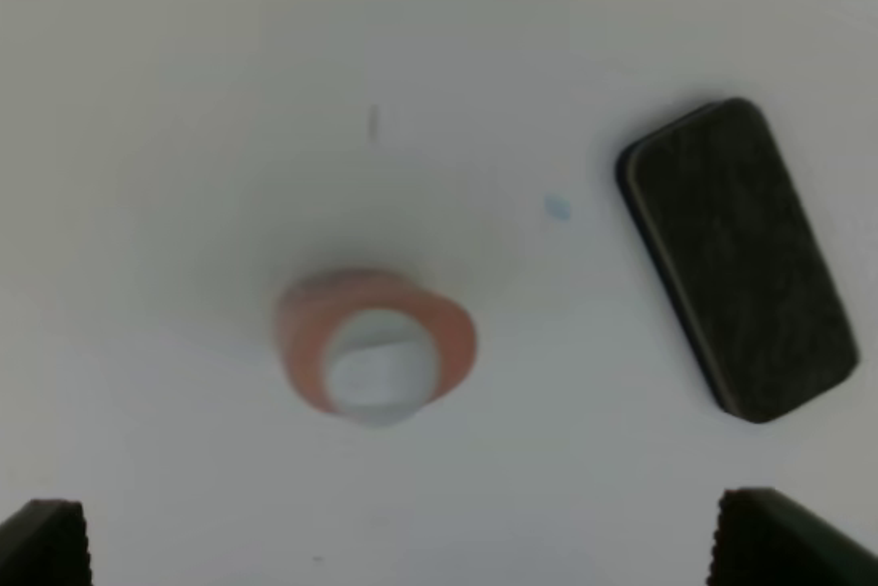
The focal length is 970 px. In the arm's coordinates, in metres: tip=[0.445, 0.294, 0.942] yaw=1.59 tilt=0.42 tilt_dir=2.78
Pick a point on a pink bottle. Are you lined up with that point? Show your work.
Pink bottle: pixel (373, 350)
Where the gripper would land: (278, 367)
Offset right in the picture ~ 0.015 m
Offset up in the picture ~ 0.015 m
Picture right, in the arm's axes = (cos(yaw), sin(yaw)) = (cos(1.59), sin(1.59)) = (-0.019, 1.000)
Picture up, in the arm's axes = (-sin(yaw), cos(yaw)) = (-1.000, -0.019)
Move = offset right * picture right + offset up * picture up = 0.015 * (-0.019, 1.000) + 0.015 * (-1.000, -0.019) = (-0.015, 0.015) m
Goal = tip + move = (0.445, 0.294) + (-0.015, 0.015) = (0.430, 0.309) m
Length of the move = sqrt((-0.015)**2 + 0.015**2) = 0.021 m
Lined up (within 0.02 m)? 0.021 >= 0.02, so no
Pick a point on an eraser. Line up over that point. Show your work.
Eraser: pixel (742, 276)
Where the gripper would land: (278, 367)
Offset right in the picture ~ 0.166 m
Offset up in the picture ~ 0.030 m
Picture right, in the arm's axes = (cos(yaw), sin(yaw)) = (cos(1.59), sin(1.59)) = (-0.019, 1.000)
Picture up, in the arm's axes = (-sin(yaw), cos(yaw)) = (-1.000, -0.019)
Move = offset right * picture right + offset up * picture up = 0.166 * (-0.019, 1.000) + 0.030 * (-1.000, -0.019) = (-0.033, 0.165) m
Goal = tip + move = (0.445, 0.294) + (-0.033, 0.165) = (0.412, 0.459) m
Length of the move = sqrt((-0.033)**2 + 0.165**2) = 0.168 m
Lined up before the move (within 0.02 m)? 0.168 >= 0.02, so no
